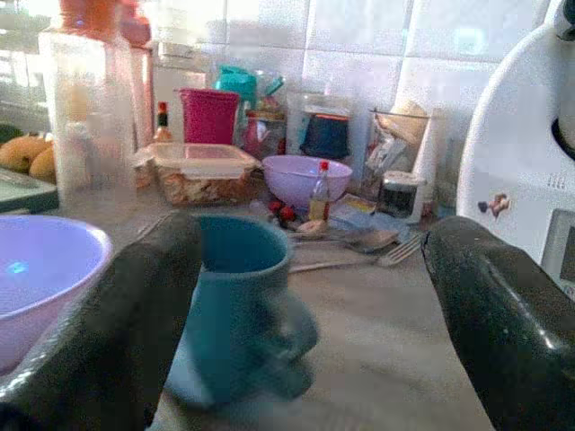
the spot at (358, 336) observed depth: 28.3 cm
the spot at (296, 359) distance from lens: 17.5 cm
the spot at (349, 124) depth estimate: 67.7 cm
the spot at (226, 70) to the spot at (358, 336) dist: 64.9 cm
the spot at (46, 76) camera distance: 39.0 cm
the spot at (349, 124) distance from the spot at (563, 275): 45.6 cm
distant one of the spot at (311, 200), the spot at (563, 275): the spot at (311, 200)
